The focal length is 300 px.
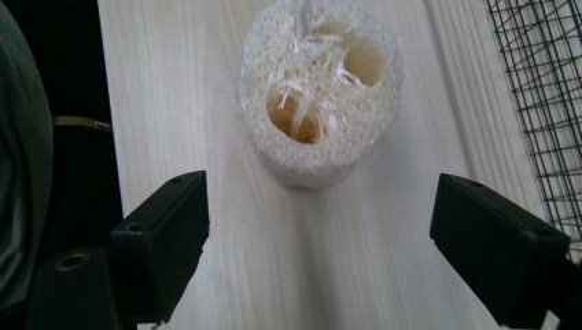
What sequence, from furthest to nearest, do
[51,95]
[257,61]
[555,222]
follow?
[51,95] > [555,222] > [257,61]

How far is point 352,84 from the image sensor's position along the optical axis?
103 millimetres

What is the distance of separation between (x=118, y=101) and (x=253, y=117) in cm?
13.2

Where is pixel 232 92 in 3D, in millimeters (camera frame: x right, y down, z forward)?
(-36, -45, 186)

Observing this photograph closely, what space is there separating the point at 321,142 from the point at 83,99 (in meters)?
0.291

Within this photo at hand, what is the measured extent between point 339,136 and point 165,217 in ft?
0.200

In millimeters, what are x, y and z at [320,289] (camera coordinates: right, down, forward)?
(17, 71, 170)

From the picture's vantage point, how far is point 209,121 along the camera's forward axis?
184 millimetres

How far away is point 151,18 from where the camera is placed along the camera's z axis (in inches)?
7.64

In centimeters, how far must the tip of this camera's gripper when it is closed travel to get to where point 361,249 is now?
8.0

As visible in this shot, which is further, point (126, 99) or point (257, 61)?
point (126, 99)

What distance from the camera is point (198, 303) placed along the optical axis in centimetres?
17.1

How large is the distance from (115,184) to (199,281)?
0.168 m

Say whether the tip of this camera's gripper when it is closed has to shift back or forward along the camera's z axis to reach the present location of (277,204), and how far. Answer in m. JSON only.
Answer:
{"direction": "forward", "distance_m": 0.065}

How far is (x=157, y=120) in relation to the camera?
185 millimetres

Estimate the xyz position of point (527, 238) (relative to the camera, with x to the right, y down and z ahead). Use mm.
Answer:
(50, 16, 63)

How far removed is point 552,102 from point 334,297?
17.7 centimetres

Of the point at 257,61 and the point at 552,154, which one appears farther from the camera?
the point at 552,154

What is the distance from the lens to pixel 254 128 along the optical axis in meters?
0.101

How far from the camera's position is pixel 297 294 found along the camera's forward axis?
0.170 m

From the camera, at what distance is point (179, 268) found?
76mm

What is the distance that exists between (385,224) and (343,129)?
93mm

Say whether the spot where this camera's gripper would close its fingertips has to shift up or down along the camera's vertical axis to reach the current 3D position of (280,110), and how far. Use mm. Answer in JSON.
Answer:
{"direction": "up", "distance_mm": 26}

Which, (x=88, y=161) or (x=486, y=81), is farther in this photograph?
(x=88, y=161)

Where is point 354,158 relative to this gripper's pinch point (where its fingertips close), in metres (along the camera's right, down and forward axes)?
(0.014, -0.009, -0.009)

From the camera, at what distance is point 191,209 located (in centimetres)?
8.4

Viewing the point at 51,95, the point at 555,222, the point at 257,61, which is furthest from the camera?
the point at 51,95
